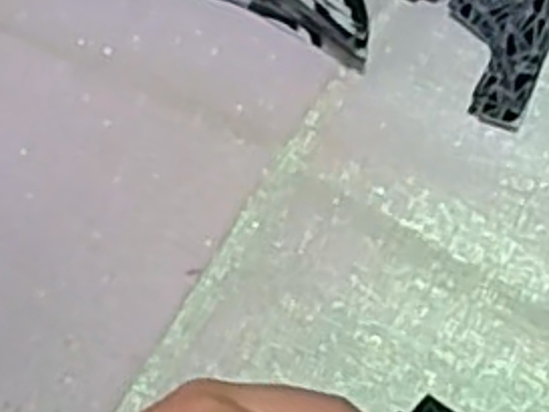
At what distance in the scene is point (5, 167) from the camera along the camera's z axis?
0.690m

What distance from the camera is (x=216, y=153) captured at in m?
0.677

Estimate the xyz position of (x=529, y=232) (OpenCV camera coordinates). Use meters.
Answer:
(0.146, 0.015, 0.644)

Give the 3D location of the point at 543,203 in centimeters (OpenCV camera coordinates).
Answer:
(15.6, -0.1, 65.1)

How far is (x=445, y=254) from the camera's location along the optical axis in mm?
641

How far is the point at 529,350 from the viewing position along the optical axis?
614 millimetres

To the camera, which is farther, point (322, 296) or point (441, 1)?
point (441, 1)

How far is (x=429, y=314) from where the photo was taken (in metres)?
0.627

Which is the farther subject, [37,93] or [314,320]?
[37,93]

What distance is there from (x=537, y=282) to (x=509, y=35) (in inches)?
6.17

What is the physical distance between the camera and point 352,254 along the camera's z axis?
64.5 cm

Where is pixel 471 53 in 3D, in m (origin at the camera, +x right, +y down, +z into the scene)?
(0.120, -0.093, 0.689)

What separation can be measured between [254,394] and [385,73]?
39.3 centimetres

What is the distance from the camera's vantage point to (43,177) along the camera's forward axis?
68.3cm

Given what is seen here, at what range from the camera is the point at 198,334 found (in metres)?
0.633

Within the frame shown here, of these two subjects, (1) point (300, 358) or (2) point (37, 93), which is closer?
(1) point (300, 358)

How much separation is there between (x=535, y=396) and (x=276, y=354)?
14.1 centimetres

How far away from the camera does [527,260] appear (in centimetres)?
63.7

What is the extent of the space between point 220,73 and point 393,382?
0.219m

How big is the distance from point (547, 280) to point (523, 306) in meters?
0.021

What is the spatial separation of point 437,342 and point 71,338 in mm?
202
